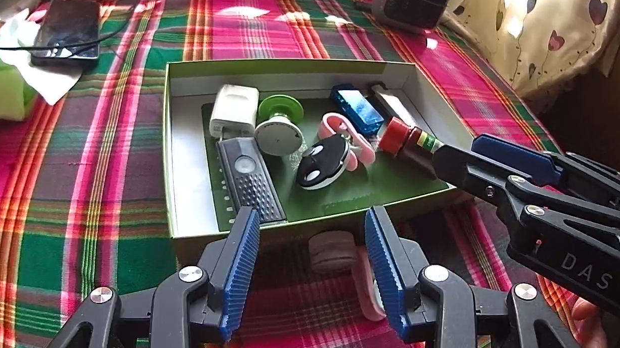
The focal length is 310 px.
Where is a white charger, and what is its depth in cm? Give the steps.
Location: (234, 109)
Edge pixels: (212, 110), (257, 115)
Apparent size = √((257 - 212)² + (115 - 110)²) = 45 px
Physical size ≈ 3.3 cm
Depth = focal length · physical size / apparent size = 310 · 3.3 / 45 = 22.7 cm
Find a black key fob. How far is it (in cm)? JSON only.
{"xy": [323, 165], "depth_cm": 20.0}
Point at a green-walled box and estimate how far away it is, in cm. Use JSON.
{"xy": [290, 67], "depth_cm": 26.3}
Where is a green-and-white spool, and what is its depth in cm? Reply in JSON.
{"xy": [279, 127], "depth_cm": 20.6}
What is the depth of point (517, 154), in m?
0.15
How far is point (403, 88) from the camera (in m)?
0.33
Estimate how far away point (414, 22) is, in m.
0.45
